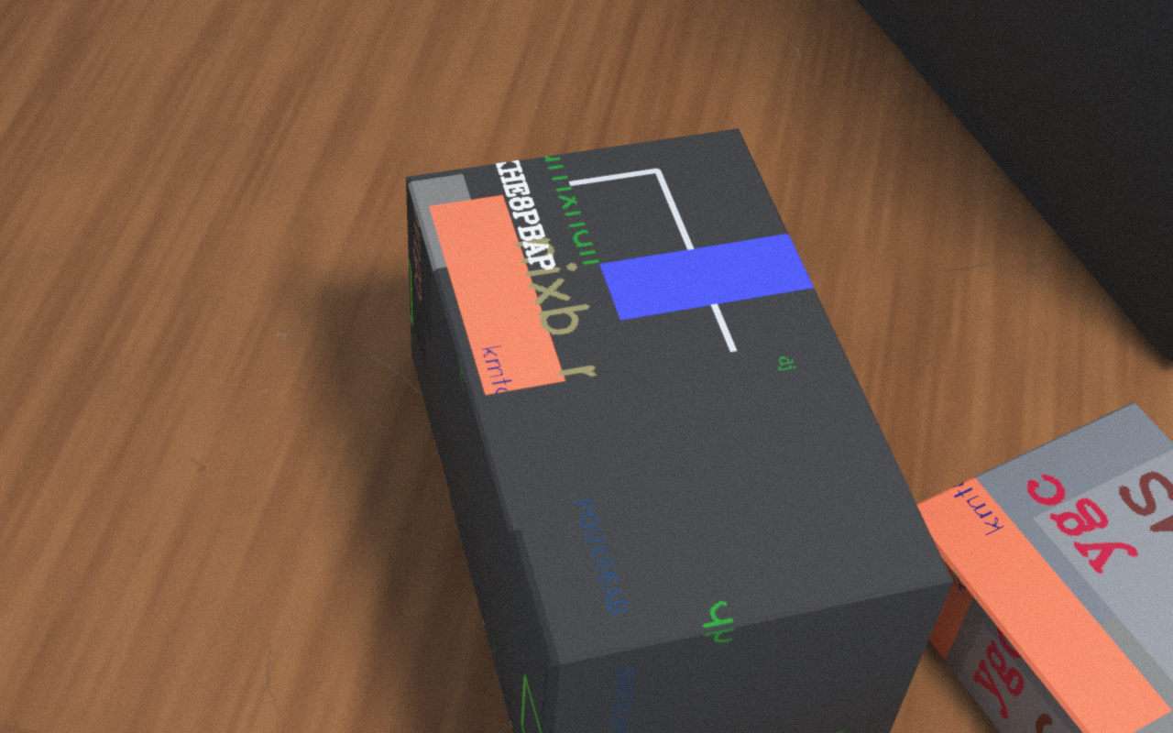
Measure the box near <661, 450> to the surface at <831, 719>, straight line. [cm] Roughly 7.0 cm
What is the distance between the surface at <453, 160> and the surface at <503, 700>, measured point to point? [cm] Roughly 16.9 cm
the surface at <453, 160> further from lens than the box near <661, 450>
Write 1 for yes and 0 for no. 1
Estimate the true distance between the surface at <1093, 473> and the surface at <379, 627>. [cm] Roughly 16.4 cm
Which one's nearer, the surface at <1093, 473> or the surface at <606, 533>? The surface at <606, 533>
Please verify whether the lens is less than 70 cm from the surface at <503, 700>. Write 1 for yes and 0 for no. 1
How far is the surface at <606, 533> to the surface at <1123, 136>? [cm] Roughly 18.7 cm
What's the camera depth reading for the surface at <831, 719>? [cm] Roughly 35.5 cm
